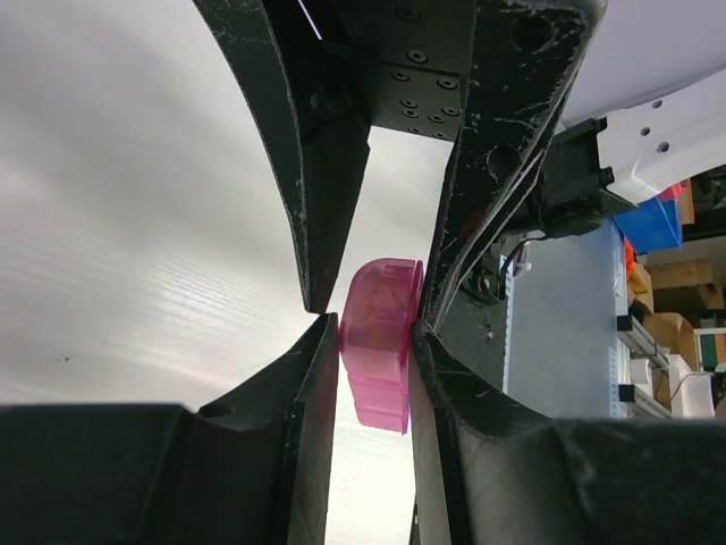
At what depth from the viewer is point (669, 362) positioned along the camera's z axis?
0.927 metres

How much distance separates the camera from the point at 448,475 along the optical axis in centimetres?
6.2

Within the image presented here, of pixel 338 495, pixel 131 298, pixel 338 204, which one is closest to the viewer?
pixel 338 204

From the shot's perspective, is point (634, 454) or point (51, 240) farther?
point (51, 240)

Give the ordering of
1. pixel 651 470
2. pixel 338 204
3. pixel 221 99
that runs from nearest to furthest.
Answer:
pixel 651 470 → pixel 338 204 → pixel 221 99

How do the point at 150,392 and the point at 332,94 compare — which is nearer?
the point at 332,94

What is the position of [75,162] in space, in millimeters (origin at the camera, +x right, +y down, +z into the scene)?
(-141, -53, 211)

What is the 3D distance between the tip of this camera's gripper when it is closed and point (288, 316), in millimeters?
149

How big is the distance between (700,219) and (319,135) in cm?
489.6

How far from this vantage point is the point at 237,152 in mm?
278

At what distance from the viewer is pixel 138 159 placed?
23.3 centimetres

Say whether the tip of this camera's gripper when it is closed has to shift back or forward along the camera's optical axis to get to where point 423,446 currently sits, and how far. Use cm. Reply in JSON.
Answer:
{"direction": "back", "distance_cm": 5.9}

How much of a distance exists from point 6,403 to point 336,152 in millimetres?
170

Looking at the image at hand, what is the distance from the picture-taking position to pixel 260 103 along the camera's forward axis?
4.74 inches

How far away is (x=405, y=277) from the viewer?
15.4 cm

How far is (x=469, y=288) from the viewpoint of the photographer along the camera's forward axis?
0.440m

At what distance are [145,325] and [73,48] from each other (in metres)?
0.142

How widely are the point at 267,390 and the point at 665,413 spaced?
1000 millimetres

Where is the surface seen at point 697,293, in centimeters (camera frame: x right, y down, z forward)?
(293.9, 18.2, 392.2)

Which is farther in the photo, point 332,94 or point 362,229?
point 362,229

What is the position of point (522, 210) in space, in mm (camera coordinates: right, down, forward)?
(149, -60, 428)

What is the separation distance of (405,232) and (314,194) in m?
0.255

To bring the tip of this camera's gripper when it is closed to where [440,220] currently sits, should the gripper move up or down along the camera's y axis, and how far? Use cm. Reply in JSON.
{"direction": "up", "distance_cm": 3.4}

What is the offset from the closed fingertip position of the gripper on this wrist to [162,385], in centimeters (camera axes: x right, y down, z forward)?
(-10.7, 3.8, 7.7)

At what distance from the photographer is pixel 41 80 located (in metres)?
0.206

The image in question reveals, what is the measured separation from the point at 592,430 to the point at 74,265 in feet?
0.760

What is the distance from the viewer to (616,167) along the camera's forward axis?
0.352 m
